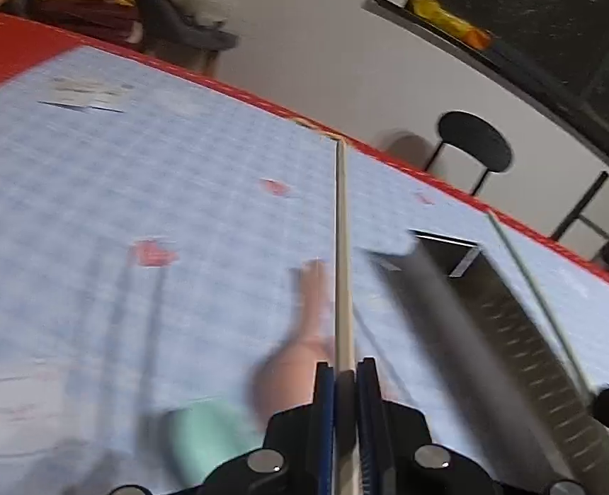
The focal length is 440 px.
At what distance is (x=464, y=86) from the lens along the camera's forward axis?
123.6cm

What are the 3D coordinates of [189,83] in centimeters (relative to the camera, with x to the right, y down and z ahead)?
(-15.1, -21.3, 52.6)

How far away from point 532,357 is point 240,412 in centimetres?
26.3

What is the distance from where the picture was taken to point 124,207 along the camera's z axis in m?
0.299

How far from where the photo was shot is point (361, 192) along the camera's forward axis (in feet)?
1.585

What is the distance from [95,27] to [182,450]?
2.392 feet

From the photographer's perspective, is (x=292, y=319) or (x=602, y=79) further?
(x=602, y=79)

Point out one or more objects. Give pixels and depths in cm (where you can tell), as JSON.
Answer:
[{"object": "beige chopstick", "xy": [343, 254]}, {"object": "tray", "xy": [491, 339]}, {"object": "blue checked cloth", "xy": [23, 212], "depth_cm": 25.1}]

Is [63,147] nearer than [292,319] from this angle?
No

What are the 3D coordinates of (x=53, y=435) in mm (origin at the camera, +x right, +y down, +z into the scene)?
(-116, 82, 161)

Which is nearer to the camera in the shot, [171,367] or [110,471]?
[110,471]

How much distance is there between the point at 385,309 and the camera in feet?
1.110

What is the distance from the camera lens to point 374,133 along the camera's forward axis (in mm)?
1345

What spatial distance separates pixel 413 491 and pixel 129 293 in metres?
0.214

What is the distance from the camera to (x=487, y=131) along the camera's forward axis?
112.0 centimetres

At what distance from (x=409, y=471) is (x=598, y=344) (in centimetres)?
53.9

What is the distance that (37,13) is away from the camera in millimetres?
550

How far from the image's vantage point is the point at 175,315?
24.8 centimetres
